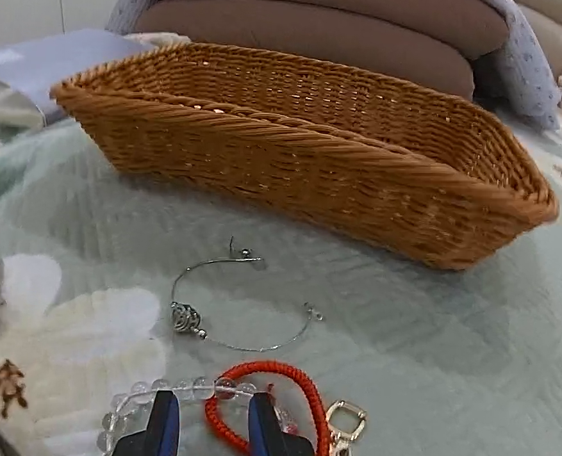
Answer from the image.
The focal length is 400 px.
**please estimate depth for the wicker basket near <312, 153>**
167 millimeters.

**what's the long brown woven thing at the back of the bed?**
It's a wicker basket.

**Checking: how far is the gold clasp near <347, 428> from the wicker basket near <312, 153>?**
110 millimeters.

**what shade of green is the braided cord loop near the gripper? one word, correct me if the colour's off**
Red

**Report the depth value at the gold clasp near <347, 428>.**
122 millimeters.

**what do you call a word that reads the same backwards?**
A palindrome

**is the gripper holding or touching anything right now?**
The jaws are open around part of the jewellery at the bottom, but it's not clear that they're touching or gripping any of it.

